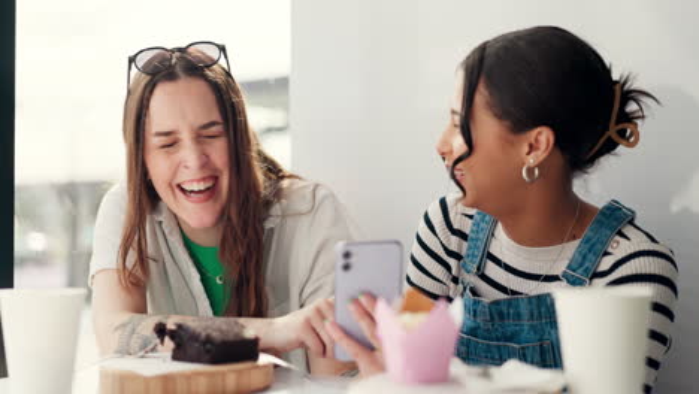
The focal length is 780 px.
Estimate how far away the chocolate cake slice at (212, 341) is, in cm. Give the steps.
Endpoints: (162, 343), (256, 336)
True size ~ 15.5 cm
Size in pixels = sqrt((256 - 162)**2 + (343 - 336)**2) = 94 px
Distance from the camera = focal length * true size / size in pixels = 780 * 15.5 / 94 = 128.6 cm
